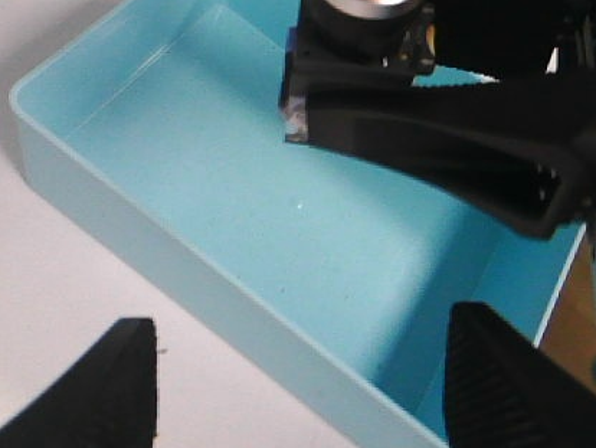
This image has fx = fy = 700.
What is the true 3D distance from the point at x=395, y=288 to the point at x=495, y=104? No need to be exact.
14 in

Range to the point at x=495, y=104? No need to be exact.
7 in

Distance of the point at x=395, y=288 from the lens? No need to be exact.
20 in

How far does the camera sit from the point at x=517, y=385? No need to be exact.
3 in

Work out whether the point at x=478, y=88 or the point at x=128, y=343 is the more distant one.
the point at x=478, y=88

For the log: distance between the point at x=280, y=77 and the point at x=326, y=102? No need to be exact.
15 in

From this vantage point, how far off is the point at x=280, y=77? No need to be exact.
21 in

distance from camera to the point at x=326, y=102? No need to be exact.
7 in

